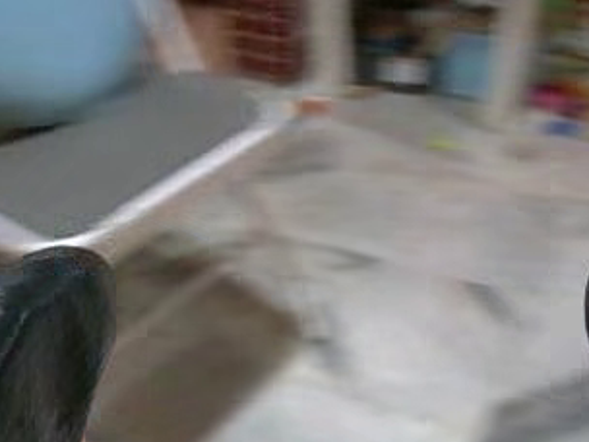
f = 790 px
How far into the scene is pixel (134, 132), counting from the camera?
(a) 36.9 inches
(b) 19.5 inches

a

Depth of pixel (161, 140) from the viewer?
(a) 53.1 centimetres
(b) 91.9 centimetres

b

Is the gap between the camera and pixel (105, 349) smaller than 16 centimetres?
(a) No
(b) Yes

b

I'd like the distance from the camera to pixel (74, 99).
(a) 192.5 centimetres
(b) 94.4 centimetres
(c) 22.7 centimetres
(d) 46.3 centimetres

b

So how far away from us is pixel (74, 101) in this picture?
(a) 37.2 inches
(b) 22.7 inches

a

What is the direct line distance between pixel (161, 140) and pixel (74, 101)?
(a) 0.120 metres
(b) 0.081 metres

a

